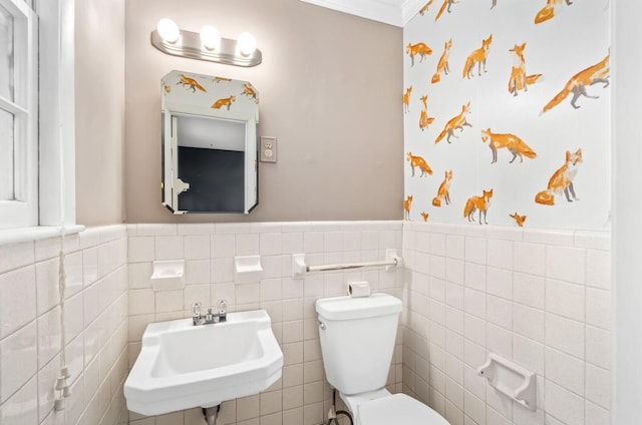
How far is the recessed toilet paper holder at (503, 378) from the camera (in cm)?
113.6
